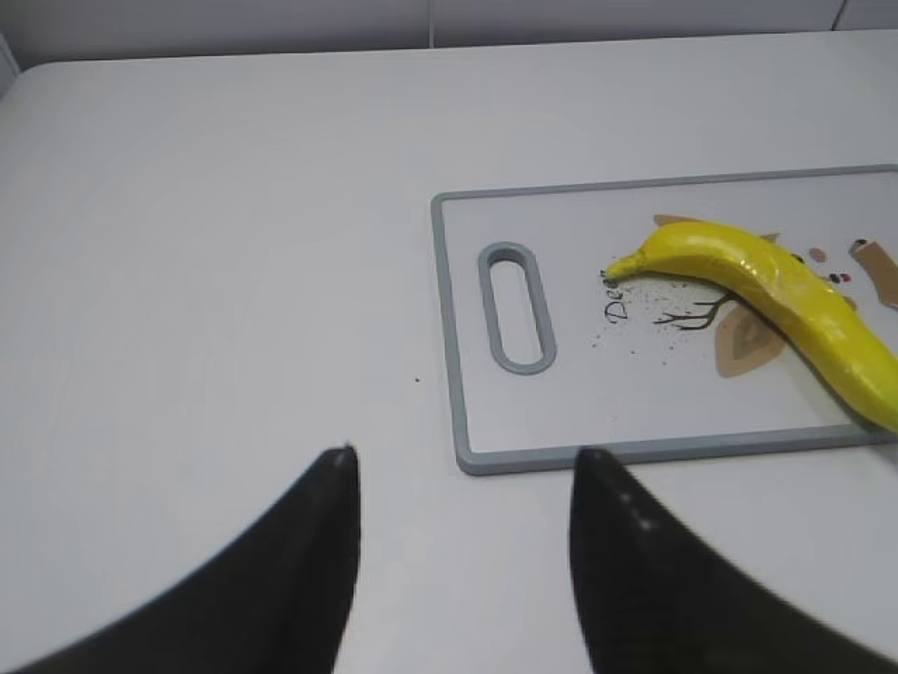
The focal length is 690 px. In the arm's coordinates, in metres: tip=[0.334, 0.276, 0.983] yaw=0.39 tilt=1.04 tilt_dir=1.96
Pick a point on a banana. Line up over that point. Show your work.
Banana: pixel (727, 256)
Where the gripper would land: below the picture
Gap right in the picture ≈ 0.168 m
Gap up in the picture ≈ 0.252 m
Picture right, in the arm's axes = (cos(yaw), sin(yaw)) = (cos(0.39), sin(0.39)) = (0.925, 0.380)
Picture up, in the arm's axes = (-sin(yaw), cos(yaw)) = (-0.380, 0.925)
Move = gap right × picture right + gap up × picture up = 0.168 × (0.925, 0.380) + 0.252 × (-0.380, 0.925) = (0.060, 0.297) m
New position = tip + move = (0.334, 0.276) + (0.060, 0.297) = (0.394, 0.573) m
Distance to move = √(0.060² + 0.297²) = 0.303 m
Lined up before moving (within 0.02 m)? 0.303 ≥ 0.02, so no
